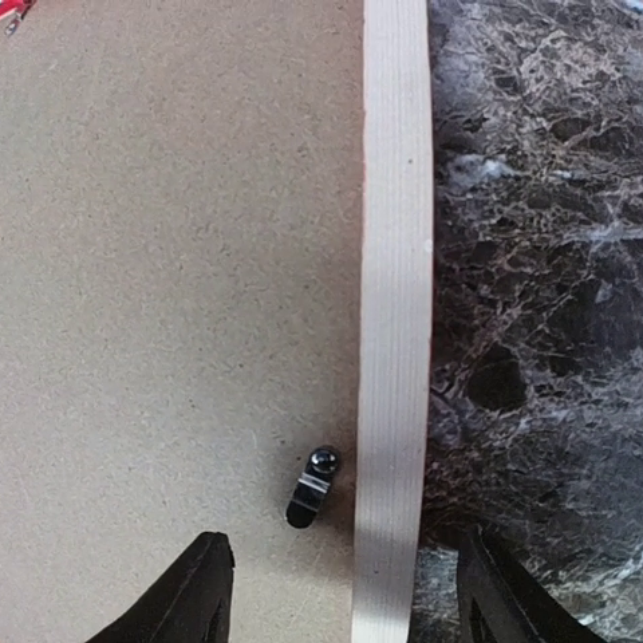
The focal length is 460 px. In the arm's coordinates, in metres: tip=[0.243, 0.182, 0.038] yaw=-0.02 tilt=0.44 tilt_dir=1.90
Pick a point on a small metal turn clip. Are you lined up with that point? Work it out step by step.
Small metal turn clip: at (323, 462)
Going straight down, the gripper lands at: (354, 525)
Error right in the picture ~ -0.009 m
Error up in the picture ~ 0.015 m
Picture right, in the arm's axes = (cos(yaw), sin(yaw)) = (cos(-0.02), sin(-0.02)) = (1.000, -0.020)
Picture up, in the arm's axes = (-sin(yaw), cos(yaw)) = (0.020, 1.000)
Move = error right * picture right + error up * picture up = -0.009 * (1.000, -0.020) + 0.015 * (0.020, 1.000) = (-0.009, 0.015) m
New position = tip + move = (0.243, 0.182) + (-0.009, 0.015) = (0.234, 0.197) m
Distance to move = sqrt((-0.009)**2 + 0.015**2) = 0.017 m
Lined up (within 0.02 m)? 0.017 < 0.02, so yes
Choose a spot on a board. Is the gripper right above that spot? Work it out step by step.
Board: at (398, 106)
Going straight down, the gripper lands at: (354, 525)
Error right in the picture ~ 0.011 m
Error up in the picture ~ 0.103 m
Picture right, in the arm's axes = (cos(yaw), sin(yaw)) = (cos(-0.02), sin(-0.02)) = (1.000, -0.020)
Picture up, in the arm's axes = (-sin(yaw), cos(yaw)) = (0.020, 1.000)
Move = error right * picture right + error up * picture up = 0.011 * (1.000, -0.020) + 0.103 * (0.020, 1.000) = (0.013, 0.103) m
New position = tip + move = (0.243, 0.182) + (0.013, 0.103) = (0.256, 0.285) m
Distance to move = sqrt(0.013**2 + 0.103**2) = 0.104 m
Lined up (within 0.02 m)? 0.104 >= 0.02, so no
